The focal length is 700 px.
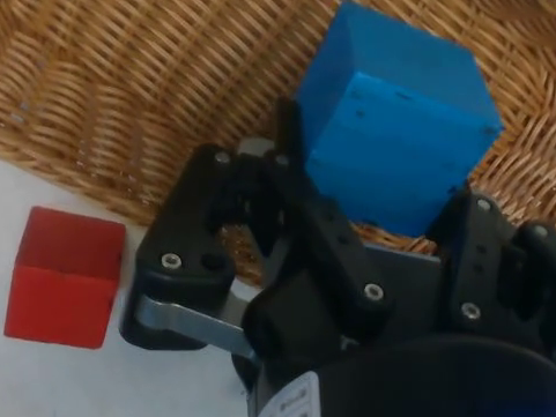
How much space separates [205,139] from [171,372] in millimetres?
182

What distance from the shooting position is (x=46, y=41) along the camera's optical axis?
30.7 centimetres

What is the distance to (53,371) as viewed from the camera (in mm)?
440

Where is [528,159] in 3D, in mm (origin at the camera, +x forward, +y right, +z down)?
(356, 125, -24)

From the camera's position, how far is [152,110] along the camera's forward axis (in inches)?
12.97

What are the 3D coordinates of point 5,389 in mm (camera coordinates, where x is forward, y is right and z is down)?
(444, -173, 115)

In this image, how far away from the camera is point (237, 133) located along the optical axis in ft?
1.118

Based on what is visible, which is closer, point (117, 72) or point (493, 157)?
point (117, 72)

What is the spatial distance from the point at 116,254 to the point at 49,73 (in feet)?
0.338

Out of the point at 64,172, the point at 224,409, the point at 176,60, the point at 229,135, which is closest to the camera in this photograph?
the point at 64,172

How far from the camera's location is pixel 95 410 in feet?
1.524

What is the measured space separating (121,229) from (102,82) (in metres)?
0.093

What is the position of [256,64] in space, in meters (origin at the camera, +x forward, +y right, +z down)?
(0.321, -0.010, -0.065)

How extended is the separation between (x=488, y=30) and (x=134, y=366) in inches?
11.29

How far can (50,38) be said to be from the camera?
0.306 meters

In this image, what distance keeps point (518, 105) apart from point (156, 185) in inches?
7.03

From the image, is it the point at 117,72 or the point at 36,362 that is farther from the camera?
the point at 36,362

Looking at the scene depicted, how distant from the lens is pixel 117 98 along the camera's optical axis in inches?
12.50

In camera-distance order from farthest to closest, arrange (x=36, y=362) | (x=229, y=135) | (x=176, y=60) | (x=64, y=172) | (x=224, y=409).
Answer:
(x=224, y=409) → (x=36, y=362) → (x=229, y=135) → (x=176, y=60) → (x=64, y=172)

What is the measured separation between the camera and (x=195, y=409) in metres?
0.475

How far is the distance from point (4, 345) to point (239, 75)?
0.751ft

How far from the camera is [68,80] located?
306 mm

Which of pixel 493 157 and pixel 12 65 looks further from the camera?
pixel 493 157
